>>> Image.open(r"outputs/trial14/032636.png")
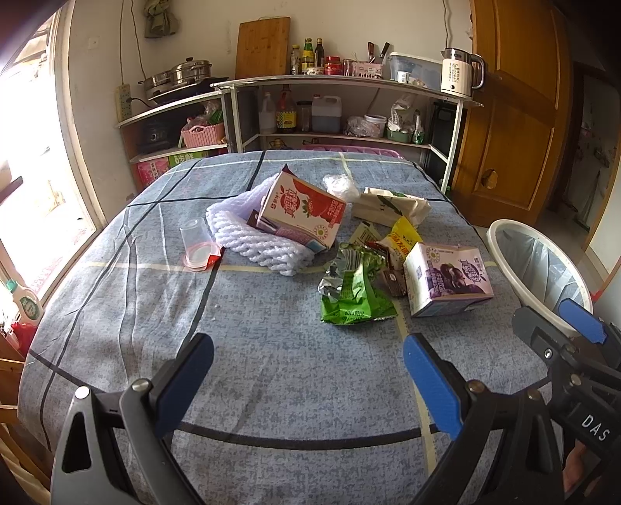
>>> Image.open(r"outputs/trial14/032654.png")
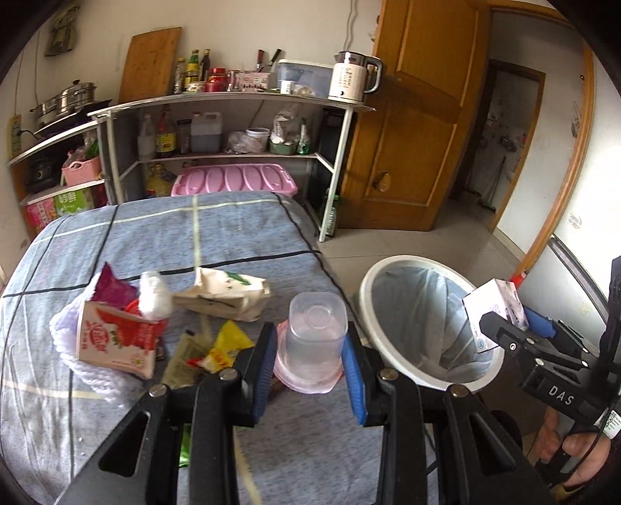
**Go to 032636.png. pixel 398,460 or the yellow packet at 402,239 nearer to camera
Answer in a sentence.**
That's pixel 398,460.

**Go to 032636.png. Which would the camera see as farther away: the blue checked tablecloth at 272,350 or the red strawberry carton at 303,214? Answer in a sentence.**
The red strawberry carton is deeper.

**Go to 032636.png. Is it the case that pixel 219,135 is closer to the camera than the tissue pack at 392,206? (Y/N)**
N.

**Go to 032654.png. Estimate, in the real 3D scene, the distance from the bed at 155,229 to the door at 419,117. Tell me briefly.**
roughly 1.312 metres

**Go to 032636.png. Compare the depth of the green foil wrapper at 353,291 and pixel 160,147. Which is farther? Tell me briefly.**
Looks like pixel 160,147.

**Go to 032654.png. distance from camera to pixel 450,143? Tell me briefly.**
1.129 metres, roughly.

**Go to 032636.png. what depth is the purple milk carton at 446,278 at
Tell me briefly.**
Approximately 0.159 metres.

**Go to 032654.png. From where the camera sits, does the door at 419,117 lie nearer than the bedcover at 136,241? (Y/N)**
N.

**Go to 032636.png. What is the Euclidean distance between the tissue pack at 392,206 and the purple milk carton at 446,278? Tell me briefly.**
Around 0.119 metres.

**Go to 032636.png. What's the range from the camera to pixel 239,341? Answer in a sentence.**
It's roughly 0.165 metres from the lens.

